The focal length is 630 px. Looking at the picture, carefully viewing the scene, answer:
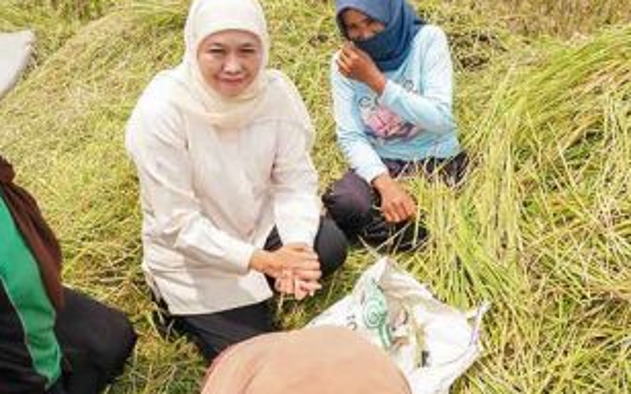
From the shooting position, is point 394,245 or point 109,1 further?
point 109,1

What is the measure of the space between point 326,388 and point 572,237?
1.40 m

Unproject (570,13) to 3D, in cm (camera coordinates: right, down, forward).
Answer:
(216, -154, 515)

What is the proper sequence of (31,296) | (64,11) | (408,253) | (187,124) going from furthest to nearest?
(64,11), (408,253), (187,124), (31,296)

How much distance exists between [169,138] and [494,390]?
140 centimetres

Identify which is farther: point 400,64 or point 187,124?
point 400,64

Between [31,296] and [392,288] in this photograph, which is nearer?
[31,296]

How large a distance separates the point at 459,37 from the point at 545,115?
1893mm

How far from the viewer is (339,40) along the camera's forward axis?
437cm

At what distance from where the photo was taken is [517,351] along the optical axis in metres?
2.10

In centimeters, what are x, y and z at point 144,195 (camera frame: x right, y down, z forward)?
(-61, 0, 239)

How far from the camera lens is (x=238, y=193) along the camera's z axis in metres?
2.45

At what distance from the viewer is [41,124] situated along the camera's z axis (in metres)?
3.94

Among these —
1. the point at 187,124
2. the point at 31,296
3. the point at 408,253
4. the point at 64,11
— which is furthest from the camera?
the point at 64,11

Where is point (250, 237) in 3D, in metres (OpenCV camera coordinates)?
(-0.25, 0.16, 2.59)

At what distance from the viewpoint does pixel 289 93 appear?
2463 millimetres

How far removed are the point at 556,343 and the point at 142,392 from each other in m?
1.50

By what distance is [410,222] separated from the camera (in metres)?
2.76

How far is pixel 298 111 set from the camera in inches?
98.0

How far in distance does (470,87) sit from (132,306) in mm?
2230

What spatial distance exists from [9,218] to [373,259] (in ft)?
4.85

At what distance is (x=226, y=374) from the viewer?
135cm

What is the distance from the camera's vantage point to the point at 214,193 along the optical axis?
2424 mm
